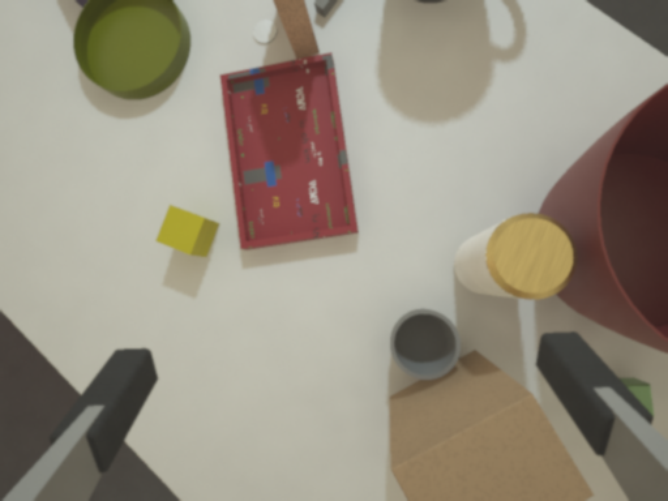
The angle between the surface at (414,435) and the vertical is 0°.
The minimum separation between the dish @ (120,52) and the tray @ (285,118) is 4.8 centimetres.
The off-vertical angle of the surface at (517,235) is 90°.
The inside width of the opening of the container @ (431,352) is 4.9 centimetres.
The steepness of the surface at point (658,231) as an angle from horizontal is 0°.
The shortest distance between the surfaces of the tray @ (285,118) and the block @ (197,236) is 2.3 centimetres.
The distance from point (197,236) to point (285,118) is 14.2 centimetres.
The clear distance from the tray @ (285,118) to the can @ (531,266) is 9.1 centimetres.
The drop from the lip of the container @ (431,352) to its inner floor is 4.2 centimetres.
